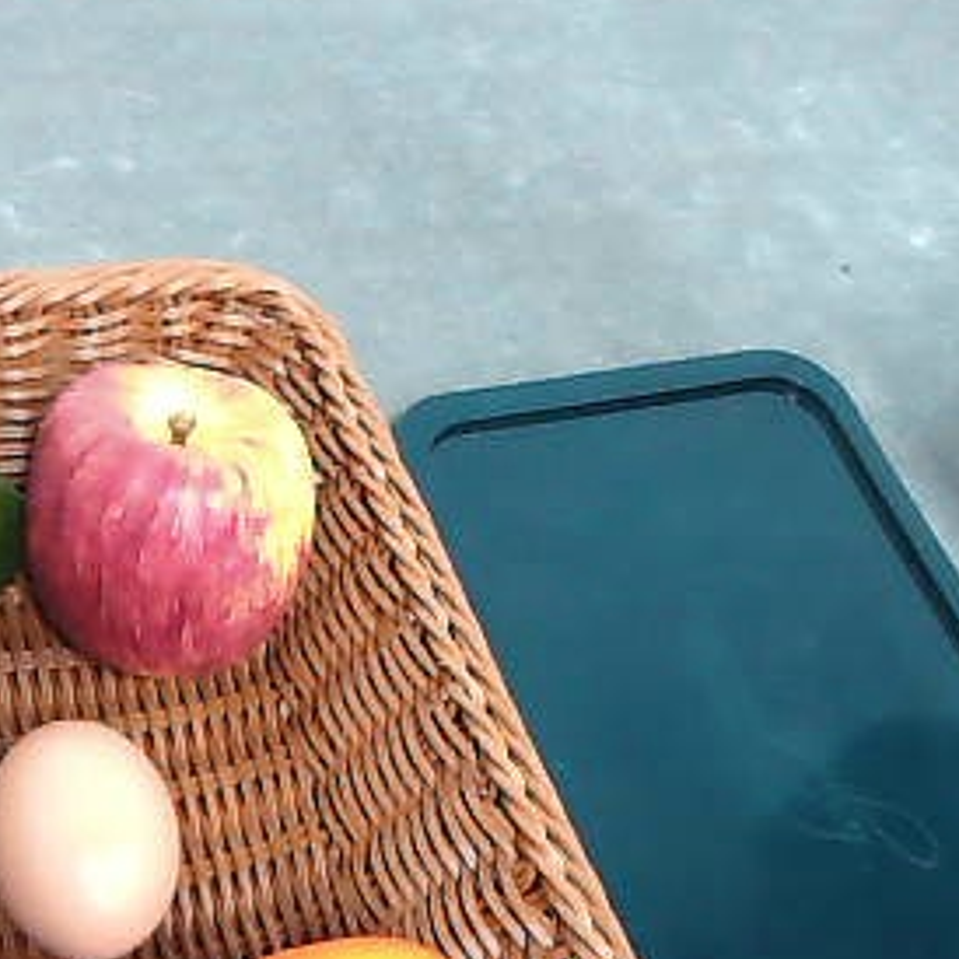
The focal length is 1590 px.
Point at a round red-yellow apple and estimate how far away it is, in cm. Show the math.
Pixel: (169, 498)
Opposite edges: (171, 365), (171, 673)
Apparent span = 673 − 365 = 308 px
Physical span ≈ 7.5 cm
Depth = focal length × physical span ÷ apparent span = 1590 × 7.5 ÷ 308 = 38.7 cm
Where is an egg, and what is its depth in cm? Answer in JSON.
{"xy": [82, 831], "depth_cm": 34.4}
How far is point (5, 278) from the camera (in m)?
0.407
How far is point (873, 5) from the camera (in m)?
0.673
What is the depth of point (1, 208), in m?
0.511
